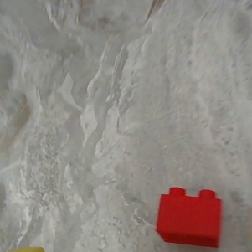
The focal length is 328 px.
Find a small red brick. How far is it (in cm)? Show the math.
Pixel: (188, 218)
Edges: (157, 214), (221, 219)
Size in the image = √((221 − 157)² + (219 − 214)²) = 64 px
Physical size ≈ 3.2 cm
Distance from the camera = focal length × physical size ÷ size in the image = 328 × 3.2 ÷ 64 = 16.4 cm
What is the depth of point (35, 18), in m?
0.29
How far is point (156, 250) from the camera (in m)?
0.19
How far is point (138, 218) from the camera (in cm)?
19.6
